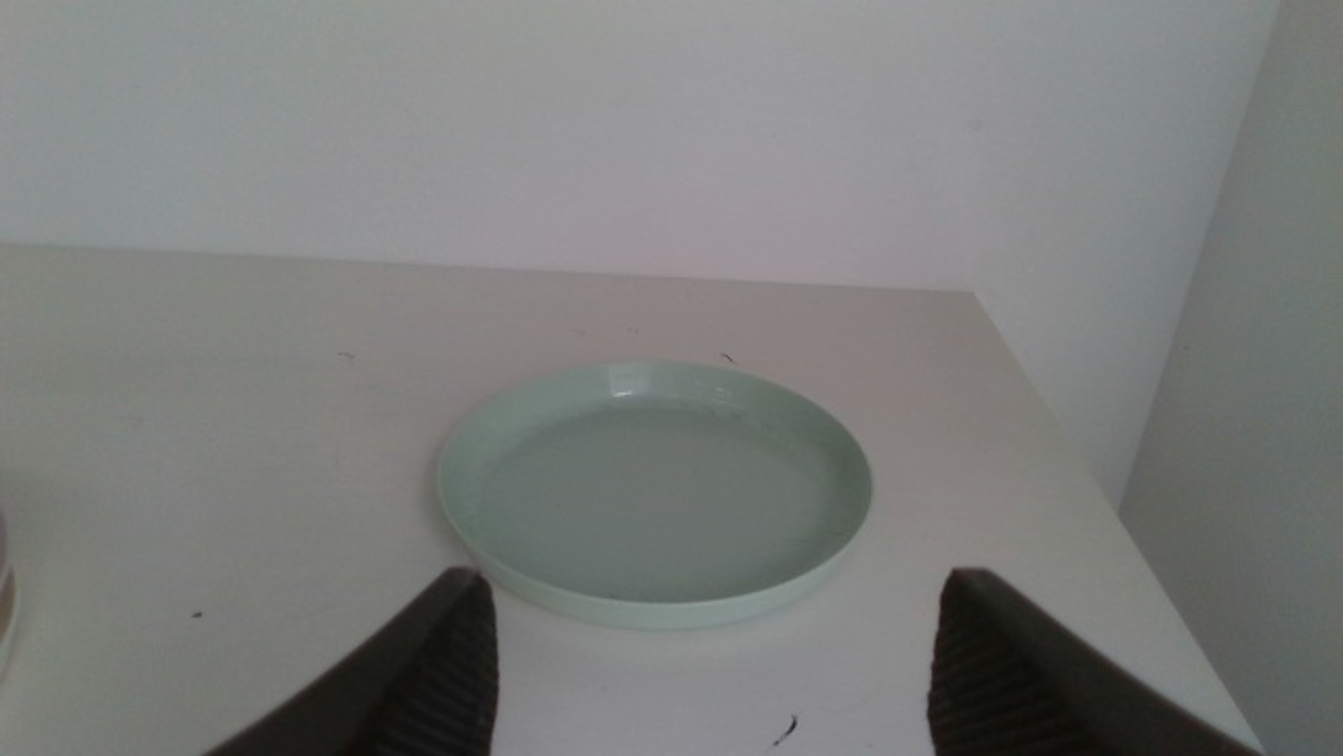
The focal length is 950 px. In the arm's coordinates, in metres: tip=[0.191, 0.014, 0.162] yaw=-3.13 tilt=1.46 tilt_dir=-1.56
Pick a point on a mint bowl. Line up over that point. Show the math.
Mint bowl: at (655, 494)
Spot straight below the gripper: below the image
Offset right in the image ≈ -0.009 m
Offset up in the image ≈ 0.262 m
Image right, in the arm's axes = (cos(yaw), sin(yaw)) = (cos(-3.13), sin(-3.13)) = (-1.000, -0.012)
Image up, in the arm's axes = (-sin(yaw), cos(yaw)) = (0.012, -1.000)
Move = offset right × image right + offset up × image up = -0.009 × (-1.000, -0.012) + 0.262 × (0.012, -1.000) = (0.012, -0.262) m
New position = tip + move = (0.191, 0.014) + (0.012, -0.262) = (0.203, -0.248) m
Length of the move = √(0.012² + (-0.262)²) = 0.262 m
Lined up before moving (within 0.02 m)? 0.262 ≥ 0.02, so no
